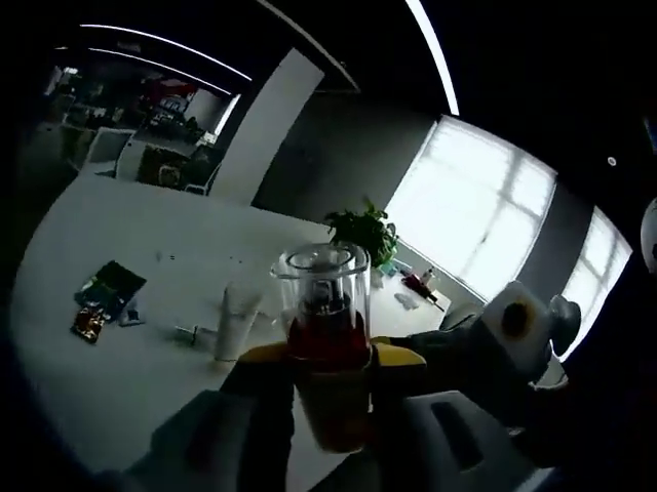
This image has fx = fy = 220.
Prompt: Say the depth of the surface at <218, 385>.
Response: 262 mm.

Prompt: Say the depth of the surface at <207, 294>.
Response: 439 mm.

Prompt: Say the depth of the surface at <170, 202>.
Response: 704 mm.

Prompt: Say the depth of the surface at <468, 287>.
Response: 2016 mm.

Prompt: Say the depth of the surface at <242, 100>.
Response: 2361 mm.

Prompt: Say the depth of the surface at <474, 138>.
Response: 2021 mm.

